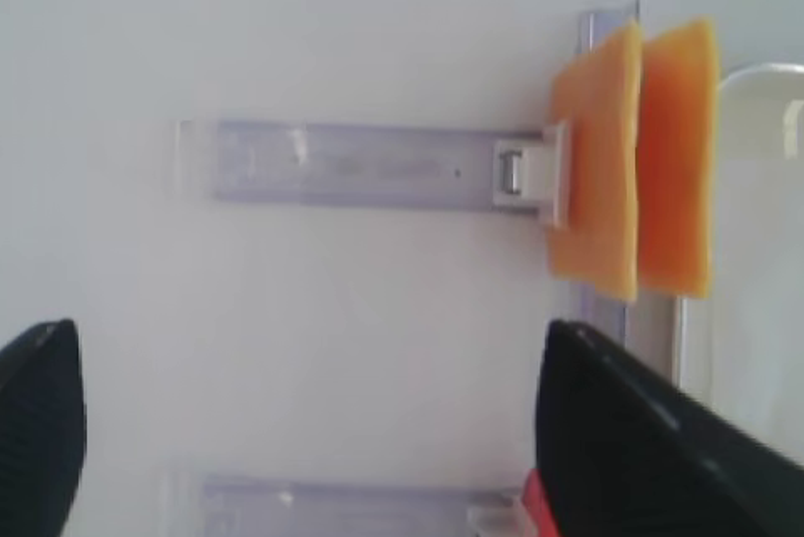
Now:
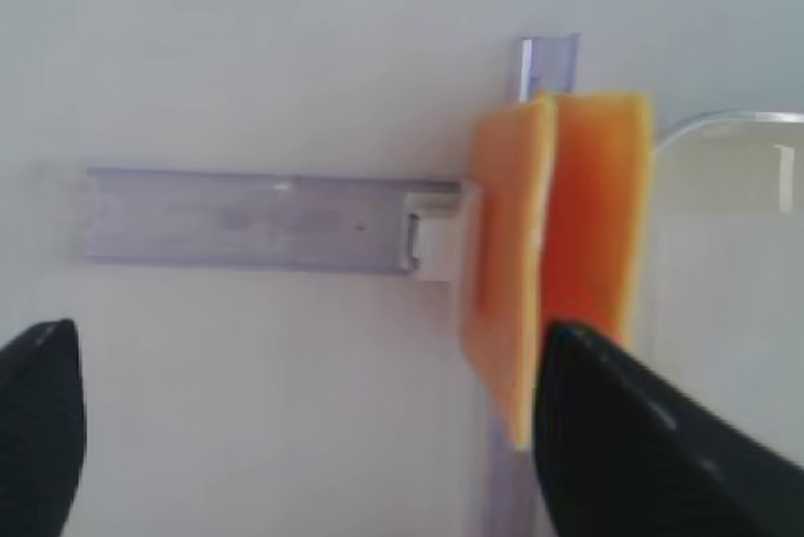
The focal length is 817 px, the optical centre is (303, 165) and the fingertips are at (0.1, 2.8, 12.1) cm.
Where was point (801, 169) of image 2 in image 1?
out of view
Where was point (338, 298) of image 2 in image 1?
[439, 234]
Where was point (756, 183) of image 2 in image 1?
[770, 133]
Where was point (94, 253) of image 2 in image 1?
[224, 194]
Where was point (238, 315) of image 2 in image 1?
[351, 248]
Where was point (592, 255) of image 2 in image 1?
[674, 161]
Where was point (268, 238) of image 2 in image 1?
[378, 181]
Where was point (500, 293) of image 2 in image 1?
[596, 205]
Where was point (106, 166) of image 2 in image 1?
[232, 120]
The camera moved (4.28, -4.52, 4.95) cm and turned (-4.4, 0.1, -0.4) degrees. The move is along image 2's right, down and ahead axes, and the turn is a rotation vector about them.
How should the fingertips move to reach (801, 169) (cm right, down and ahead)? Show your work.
In image 1: out of view, so can't triangulate
Estimated depth ≈ 28.5 cm
Right of the camera ≈ 17.2 cm
Down from the camera ≈ 0.1 cm
Offset = (right, down, depth) − fingertips = (17.2, 0.1, 28.5) − (0.1, 2.8, 12.1) = (17.1, -2.7, 16.4) cm
Between the fingers? no
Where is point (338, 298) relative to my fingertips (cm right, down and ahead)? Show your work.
In image 1: (439, 234)
Lens distortion: small
With the camera's turn undone = (439, 234) rotated by (4.4, -0.1, 0.4) degrees = (437, 172)
Disparity in y = 172 − 298 = -126 px
Pixels from centre = 172 − 165 = 7 px
Depth = (focal length × move down − pixels from centre × move ahead) / disparity = (817 × (-4.52) − 7 × 4.95) / (-126) = (-3692.84 − 34.65) / (-126) = -3727.49 / (-126) = 29.6 cm
Right of the camera = (x − centre x) × depth / focal length = (338 − 303) × 29.6 / 817 = 1.3 cm
Down from the camera = (y − centre y) × depth / focal length = (298 − 165) × 29.6 / 817 = 4.8 cm
Offset = (right, down, depth) − fingertips = (1.3, 4.8, 29.6) − (0.1, 2.8, 12.1) = (1.2, 2.0, 17.5) cm
Between the fingers? no
